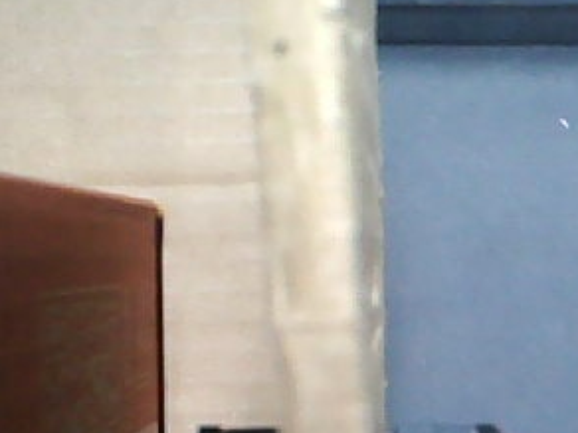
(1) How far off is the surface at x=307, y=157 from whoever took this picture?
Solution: Approximately 2.9 inches
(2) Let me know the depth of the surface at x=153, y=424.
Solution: Approximately 10.1 inches
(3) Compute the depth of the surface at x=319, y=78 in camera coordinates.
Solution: Approximately 2.9 inches
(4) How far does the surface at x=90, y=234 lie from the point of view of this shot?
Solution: Approximately 8.0 inches
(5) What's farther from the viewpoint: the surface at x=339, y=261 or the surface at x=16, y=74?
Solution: The surface at x=16, y=74
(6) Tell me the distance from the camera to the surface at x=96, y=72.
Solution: Approximately 10.9 inches
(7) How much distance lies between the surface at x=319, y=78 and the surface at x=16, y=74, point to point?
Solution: Approximately 8.7 inches
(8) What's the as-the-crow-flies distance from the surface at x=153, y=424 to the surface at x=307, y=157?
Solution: Approximately 7.6 inches
